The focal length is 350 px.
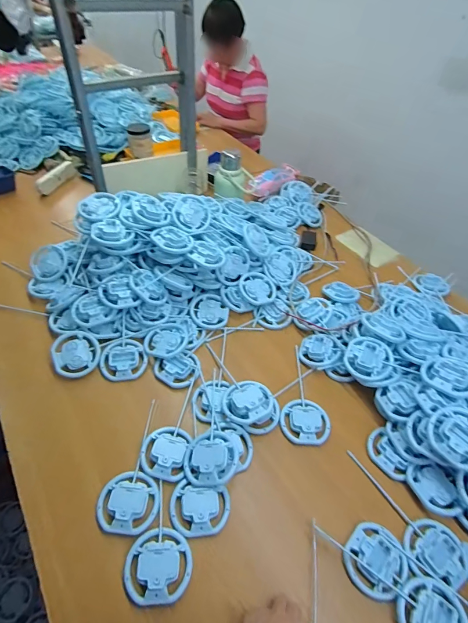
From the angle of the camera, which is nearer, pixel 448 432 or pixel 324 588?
pixel 324 588

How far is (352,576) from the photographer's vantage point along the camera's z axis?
23.02 inches

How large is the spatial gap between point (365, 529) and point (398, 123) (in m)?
2.58

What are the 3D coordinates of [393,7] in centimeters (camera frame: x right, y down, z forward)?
(94.4, -179.7, 206.5)

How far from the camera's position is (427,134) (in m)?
2.25

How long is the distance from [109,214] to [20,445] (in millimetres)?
569

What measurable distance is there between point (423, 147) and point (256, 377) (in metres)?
2.25

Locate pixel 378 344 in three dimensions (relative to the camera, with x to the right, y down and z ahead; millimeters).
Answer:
(329, 75, 797)

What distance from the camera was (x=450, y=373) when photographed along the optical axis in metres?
0.70

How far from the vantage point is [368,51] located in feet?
7.46

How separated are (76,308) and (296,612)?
0.73 metres

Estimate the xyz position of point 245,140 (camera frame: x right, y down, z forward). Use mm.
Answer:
(73, -1050, 2149)

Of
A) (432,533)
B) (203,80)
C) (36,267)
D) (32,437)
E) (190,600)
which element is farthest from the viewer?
(203,80)

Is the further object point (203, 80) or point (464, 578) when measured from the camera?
point (203, 80)

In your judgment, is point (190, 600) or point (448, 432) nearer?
point (190, 600)

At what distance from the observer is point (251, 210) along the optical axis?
1.21 m

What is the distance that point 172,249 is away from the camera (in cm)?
85.7

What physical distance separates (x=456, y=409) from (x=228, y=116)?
6.398ft

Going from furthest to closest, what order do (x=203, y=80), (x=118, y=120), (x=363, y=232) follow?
1. (x=203, y=80)
2. (x=118, y=120)
3. (x=363, y=232)

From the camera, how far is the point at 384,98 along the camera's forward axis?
236.9 centimetres

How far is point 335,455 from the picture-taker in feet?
2.42

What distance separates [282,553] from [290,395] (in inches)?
11.90

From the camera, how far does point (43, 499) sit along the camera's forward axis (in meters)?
0.63
